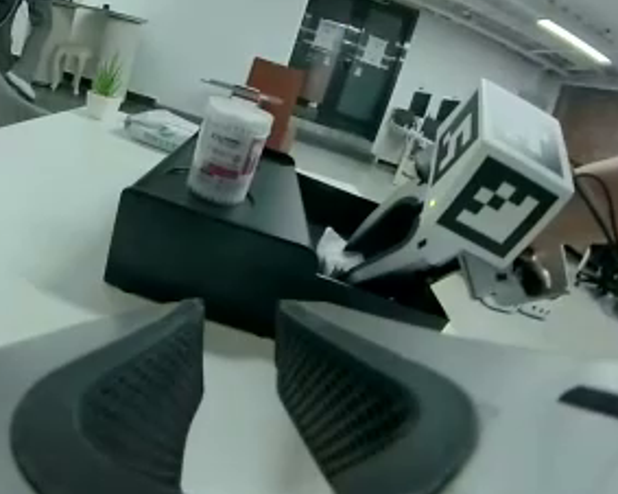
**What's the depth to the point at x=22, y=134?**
33.8 centimeters

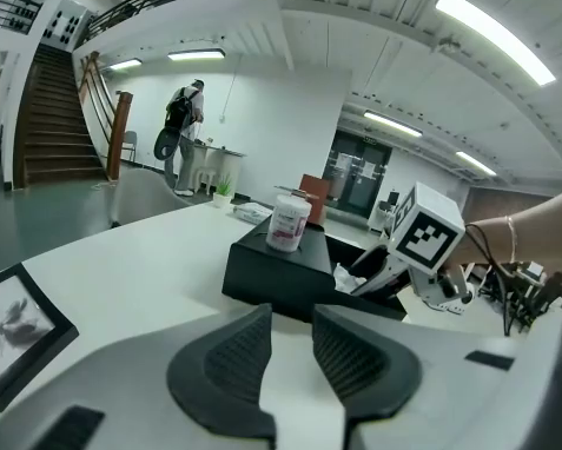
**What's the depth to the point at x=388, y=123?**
269.4 centimeters

